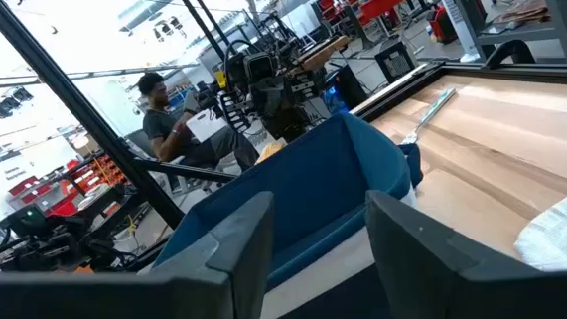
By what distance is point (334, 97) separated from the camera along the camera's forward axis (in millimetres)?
3141

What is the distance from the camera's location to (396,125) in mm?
669

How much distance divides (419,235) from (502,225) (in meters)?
0.30

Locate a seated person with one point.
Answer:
(177, 123)

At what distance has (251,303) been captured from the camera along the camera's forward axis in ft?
0.25

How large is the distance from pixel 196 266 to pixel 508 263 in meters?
0.06

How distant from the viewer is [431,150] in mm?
495

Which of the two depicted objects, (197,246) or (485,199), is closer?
(197,246)

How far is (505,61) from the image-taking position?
579 millimetres

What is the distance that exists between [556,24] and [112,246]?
6.255ft

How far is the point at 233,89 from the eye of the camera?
60.5 cm

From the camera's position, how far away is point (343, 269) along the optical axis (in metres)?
0.21

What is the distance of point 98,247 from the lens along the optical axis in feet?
2.73

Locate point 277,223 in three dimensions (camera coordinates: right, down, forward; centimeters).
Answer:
(-0.9, 9.5, 48.5)

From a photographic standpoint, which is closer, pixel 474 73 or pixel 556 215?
pixel 556 215

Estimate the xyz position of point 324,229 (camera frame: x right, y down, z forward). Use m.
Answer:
(0.060, 0.102, 0.475)

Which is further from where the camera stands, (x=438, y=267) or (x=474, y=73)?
(x=474, y=73)

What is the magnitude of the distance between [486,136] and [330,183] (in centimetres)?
22.8
